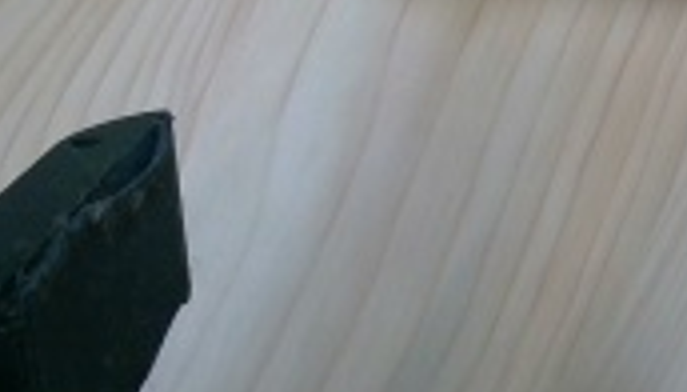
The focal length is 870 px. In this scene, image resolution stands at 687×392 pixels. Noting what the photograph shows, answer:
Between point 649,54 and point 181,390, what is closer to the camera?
point 181,390

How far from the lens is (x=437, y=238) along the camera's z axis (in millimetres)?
149

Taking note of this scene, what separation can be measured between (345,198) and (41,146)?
0.058 metres

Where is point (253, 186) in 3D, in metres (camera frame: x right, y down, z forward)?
(-0.015, -0.002, 0.157)

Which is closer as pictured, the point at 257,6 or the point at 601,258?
the point at 601,258

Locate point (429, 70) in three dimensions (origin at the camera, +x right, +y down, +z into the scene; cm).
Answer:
(1.7, -2.4, 16.5)

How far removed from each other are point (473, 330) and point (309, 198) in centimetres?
3.8

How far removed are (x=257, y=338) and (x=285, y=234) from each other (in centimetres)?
1.9

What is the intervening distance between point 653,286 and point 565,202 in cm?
2.1

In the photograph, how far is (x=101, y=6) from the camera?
18.1 centimetres

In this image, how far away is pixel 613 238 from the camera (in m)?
0.145

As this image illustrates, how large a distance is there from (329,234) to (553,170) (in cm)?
4.1

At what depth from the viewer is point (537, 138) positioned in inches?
6.13

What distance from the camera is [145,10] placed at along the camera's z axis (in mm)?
179

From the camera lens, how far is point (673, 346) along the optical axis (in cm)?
13.5

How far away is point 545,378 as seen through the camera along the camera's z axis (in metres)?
0.135

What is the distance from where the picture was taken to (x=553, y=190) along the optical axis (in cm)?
15.1

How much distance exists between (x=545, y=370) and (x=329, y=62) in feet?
0.235

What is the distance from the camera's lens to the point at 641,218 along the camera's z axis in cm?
14.6

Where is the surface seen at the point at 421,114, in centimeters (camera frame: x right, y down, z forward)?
(1.5, -1.5, 16.1)

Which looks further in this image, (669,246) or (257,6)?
(257,6)
